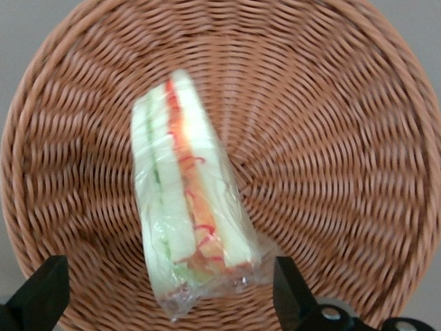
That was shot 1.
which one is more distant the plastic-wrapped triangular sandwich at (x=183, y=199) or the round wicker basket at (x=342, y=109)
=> round wicker basket
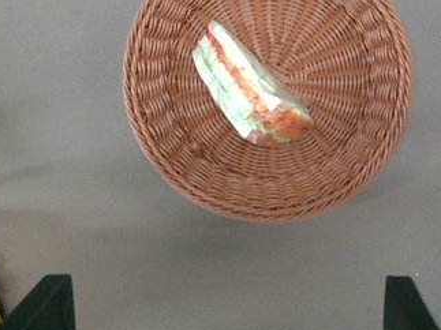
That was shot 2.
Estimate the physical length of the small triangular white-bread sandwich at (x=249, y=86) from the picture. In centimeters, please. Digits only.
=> 13.4
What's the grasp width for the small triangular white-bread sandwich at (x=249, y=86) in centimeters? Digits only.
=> 5.5
